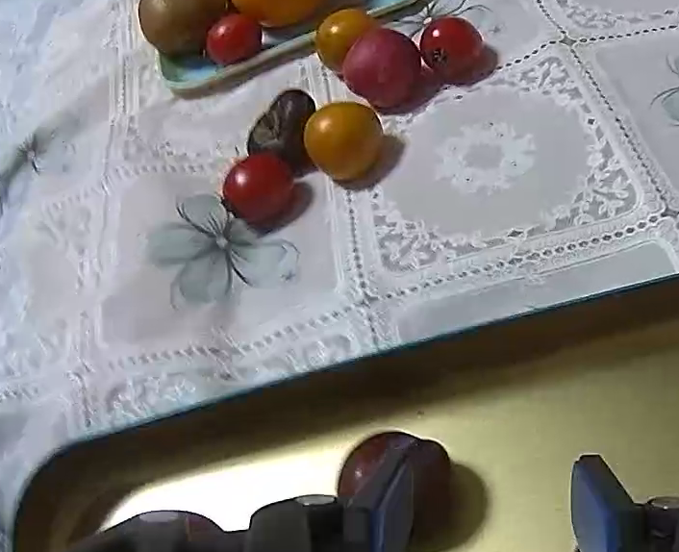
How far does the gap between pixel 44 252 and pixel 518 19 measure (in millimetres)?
294

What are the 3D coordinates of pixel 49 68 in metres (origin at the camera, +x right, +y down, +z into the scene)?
(-0.228, -0.155, 0.503)

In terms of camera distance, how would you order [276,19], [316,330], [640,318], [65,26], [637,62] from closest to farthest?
[640,318] → [316,330] → [637,62] → [276,19] → [65,26]

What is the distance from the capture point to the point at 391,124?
366 mm

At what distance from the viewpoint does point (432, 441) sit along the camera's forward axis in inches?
9.33

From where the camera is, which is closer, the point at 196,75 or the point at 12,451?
the point at 12,451

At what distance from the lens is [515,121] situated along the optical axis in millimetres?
336

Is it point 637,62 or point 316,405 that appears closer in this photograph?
point 316,405

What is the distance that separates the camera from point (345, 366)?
252mm

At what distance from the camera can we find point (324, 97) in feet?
1.30

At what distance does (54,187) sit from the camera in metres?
0.41

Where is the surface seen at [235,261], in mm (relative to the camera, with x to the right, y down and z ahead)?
(-50, -7, 342)

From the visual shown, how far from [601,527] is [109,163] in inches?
14.22

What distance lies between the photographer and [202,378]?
298 millimetres

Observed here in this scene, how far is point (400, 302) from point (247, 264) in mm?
83

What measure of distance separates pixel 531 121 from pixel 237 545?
28.5cm

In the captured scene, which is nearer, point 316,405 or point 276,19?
point 316,405

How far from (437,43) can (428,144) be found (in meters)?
0.06

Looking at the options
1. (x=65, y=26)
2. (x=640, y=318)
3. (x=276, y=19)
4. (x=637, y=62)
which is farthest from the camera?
(x=65, y=26)

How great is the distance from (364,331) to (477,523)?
9.1cm

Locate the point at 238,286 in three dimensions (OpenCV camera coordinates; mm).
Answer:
(-47, 4, 331)

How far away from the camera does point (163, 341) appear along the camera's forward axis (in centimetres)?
31.0

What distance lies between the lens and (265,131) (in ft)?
1.20
